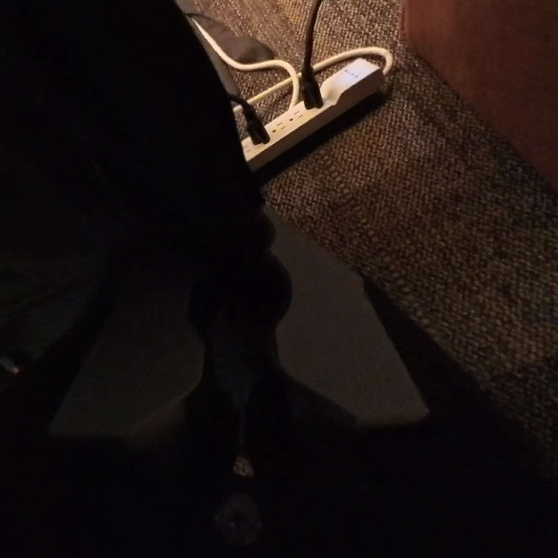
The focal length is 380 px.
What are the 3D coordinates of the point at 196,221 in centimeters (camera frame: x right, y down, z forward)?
(-2.1, -1.5, 9.2)

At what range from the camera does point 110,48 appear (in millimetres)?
70

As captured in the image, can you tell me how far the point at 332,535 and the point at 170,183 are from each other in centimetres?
7.2

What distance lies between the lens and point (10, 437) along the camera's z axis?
61 millimetres

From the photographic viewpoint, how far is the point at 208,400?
0.074m

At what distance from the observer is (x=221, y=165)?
0.087 m

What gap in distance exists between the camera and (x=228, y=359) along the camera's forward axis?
121mm

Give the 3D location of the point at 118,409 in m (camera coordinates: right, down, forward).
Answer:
(-0.029, 0.022, 0.067)

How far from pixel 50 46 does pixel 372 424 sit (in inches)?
3.69

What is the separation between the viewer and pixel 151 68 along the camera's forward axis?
7.3cm

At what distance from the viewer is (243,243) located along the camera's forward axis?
0.099 m

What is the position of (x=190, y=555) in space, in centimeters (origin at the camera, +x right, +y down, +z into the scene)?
(-1.1, 3.3, 4.8)

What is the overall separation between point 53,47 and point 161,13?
2.3 cm

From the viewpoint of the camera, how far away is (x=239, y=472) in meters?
0.158

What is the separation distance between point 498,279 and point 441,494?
0.420 metres

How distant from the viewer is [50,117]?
0.080 m
